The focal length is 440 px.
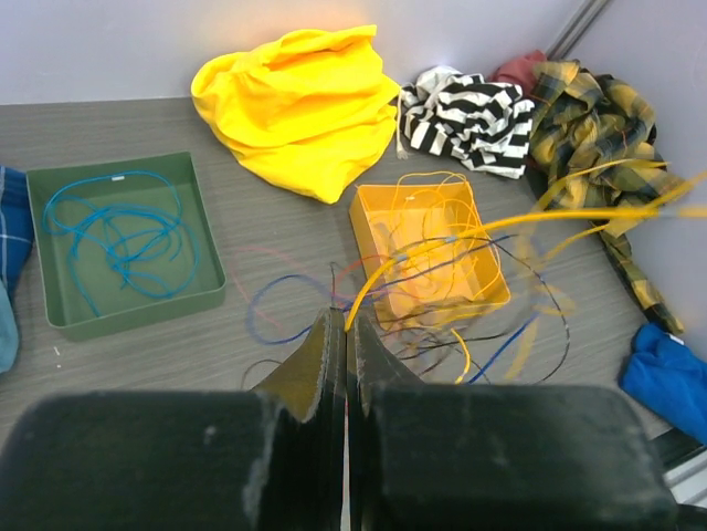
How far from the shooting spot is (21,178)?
506 mm

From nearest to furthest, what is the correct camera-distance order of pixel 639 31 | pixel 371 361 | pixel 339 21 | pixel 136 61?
1. pixel 371 361
2. pixel 136 61
3. pixel 339 21
4. pixel 639 31

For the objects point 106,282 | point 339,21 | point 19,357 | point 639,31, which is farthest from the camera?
point 639,31

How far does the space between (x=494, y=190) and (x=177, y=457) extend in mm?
797

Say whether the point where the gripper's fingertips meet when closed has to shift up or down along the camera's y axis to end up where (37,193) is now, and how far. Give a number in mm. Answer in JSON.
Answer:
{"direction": "up", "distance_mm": 106}

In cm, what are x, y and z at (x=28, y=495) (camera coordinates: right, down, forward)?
(-2.2, 1.5, 2.9)

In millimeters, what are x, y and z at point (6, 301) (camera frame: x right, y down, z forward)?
(-365, 35, 450)

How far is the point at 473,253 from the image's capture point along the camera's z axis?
673 mm

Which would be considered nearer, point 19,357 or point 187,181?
point 19,357

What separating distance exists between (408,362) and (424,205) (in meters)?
0.256

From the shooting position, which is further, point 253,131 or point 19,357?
point 253,131

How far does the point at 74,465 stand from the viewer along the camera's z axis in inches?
1.19

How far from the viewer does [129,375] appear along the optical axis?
485mm

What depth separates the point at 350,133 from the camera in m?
0.662

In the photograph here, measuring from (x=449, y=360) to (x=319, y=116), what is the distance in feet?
1.292

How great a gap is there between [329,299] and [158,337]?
0.715 ft

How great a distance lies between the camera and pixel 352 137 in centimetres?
66.3

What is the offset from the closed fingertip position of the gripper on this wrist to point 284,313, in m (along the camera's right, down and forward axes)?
(-0.088, 0.041, 0.417)

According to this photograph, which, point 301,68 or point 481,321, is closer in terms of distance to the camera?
point 301,68

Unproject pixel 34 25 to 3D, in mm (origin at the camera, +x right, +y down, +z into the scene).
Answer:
(-383, -290, 516)

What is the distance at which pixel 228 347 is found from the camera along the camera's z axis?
0.528 meters

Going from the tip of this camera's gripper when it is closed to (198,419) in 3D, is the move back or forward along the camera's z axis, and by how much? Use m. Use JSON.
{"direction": "back", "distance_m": 0.117}

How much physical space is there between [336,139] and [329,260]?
0.185m

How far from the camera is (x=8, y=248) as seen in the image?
18.64 inches

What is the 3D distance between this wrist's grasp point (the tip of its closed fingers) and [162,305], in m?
0.389

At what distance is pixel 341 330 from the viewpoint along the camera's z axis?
119 millimetres

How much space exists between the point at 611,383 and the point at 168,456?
0.763 meters
